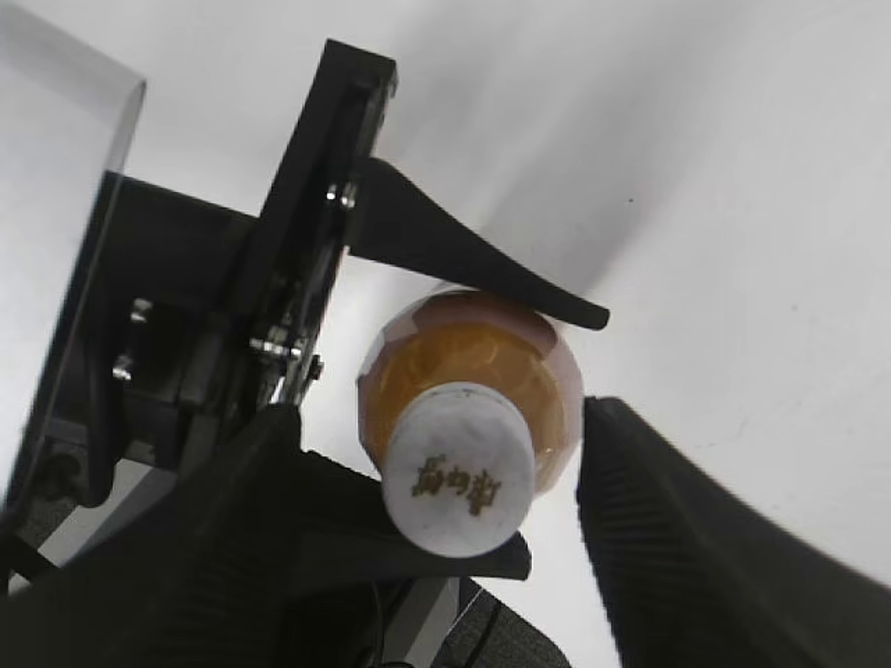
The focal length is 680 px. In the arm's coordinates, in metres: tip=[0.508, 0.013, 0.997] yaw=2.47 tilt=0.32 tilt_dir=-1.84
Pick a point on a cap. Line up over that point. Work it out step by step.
Cap: pixel (461, 486)
Going straight down, the gripper lands at: (444, 446)
Error right in the image ~ 0.003 m
Error up in the image ~ -0.008 m
Image right, in the arm's axes = (cos(yaw), sin(yaw)) = (cos(2.47), sin(2.47)) = (-0.783, 0.622)
Image up, in the arm's axes = (-sin(yaw), cos(yaw)) = (-0.622, -0.783)
Move = error right * image right + error up * image up = 0.003 * (-0.783, 0.622) + (-0.008) * (-0.622, -0.783) = (0.003, 0.008) m
New position = tip + move = (0.508, 0.013) + (0.003, 0.008) = (0.511, 0.021) m
Length of the move = sqrt(0.003**2 + 0.008**2) = 0.009 m
Lined up already (within 0.02 m)? 0.009 < 0.02, so yes
